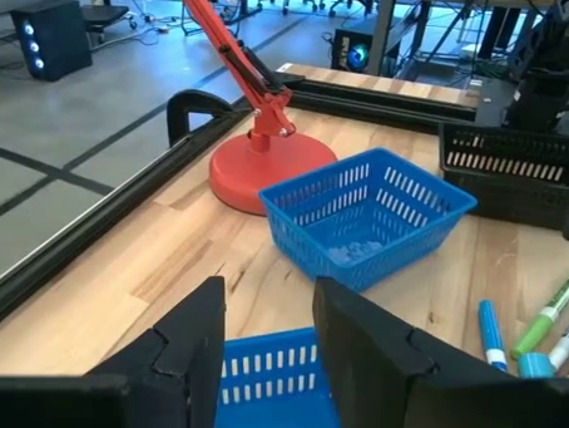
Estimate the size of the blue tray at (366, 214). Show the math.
True span ~ 15.8 cm
Opposite edges: (281, 251), (454, 187)
Apparent span = sqrt((454 - 281)**2 + (251 - 187)**2) = 184 px
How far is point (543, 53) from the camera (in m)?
0.439
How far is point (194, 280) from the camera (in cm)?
35.0
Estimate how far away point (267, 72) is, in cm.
42.8
